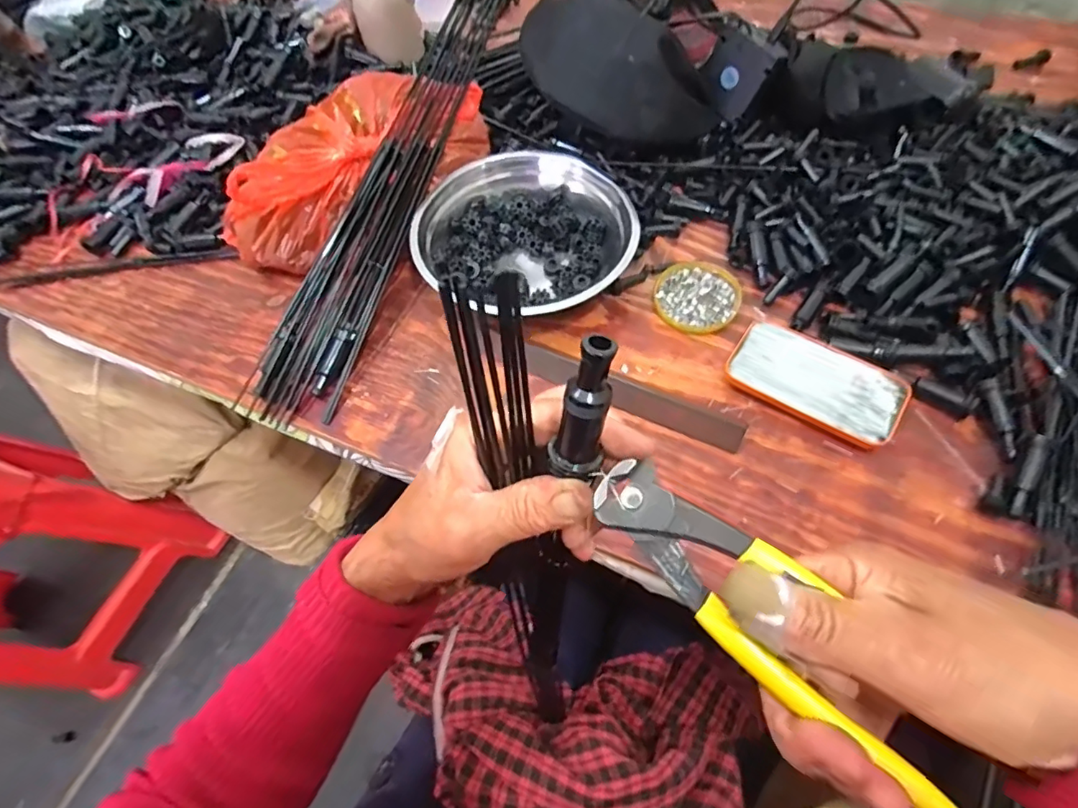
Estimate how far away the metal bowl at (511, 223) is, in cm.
55.7
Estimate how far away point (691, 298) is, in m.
0.547
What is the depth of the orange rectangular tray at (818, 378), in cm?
48.8
